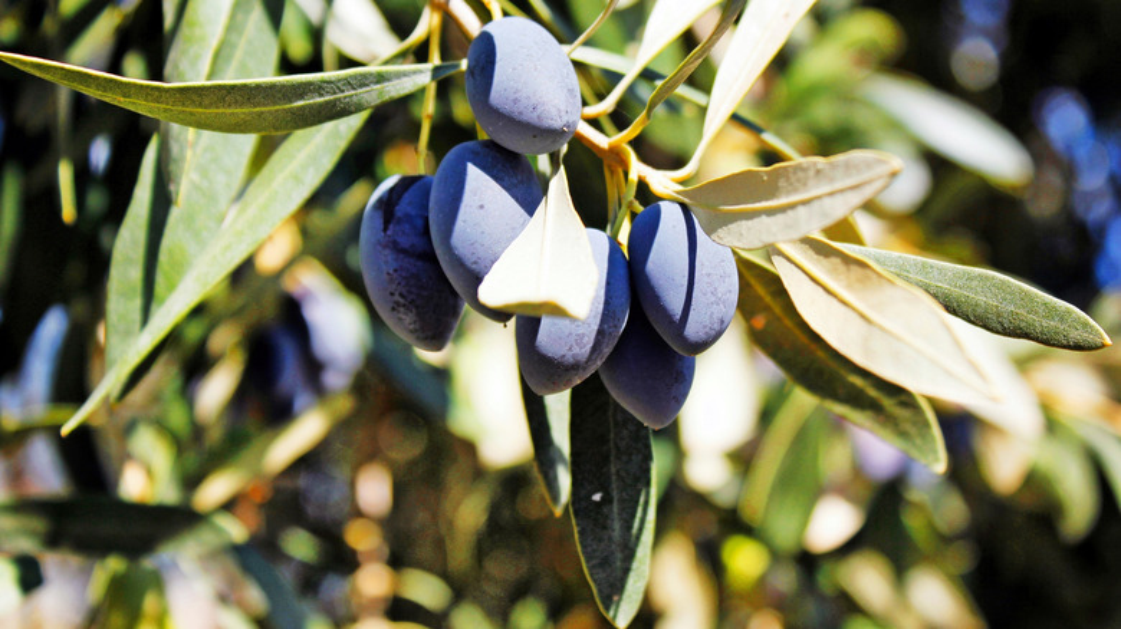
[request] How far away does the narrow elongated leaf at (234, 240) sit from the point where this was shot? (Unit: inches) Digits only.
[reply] 6.1
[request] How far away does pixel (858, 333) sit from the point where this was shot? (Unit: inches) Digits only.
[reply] 5.3
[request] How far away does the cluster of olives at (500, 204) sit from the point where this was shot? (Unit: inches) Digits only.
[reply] 5.6
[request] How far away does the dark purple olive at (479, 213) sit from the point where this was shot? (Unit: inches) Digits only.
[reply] 5.5
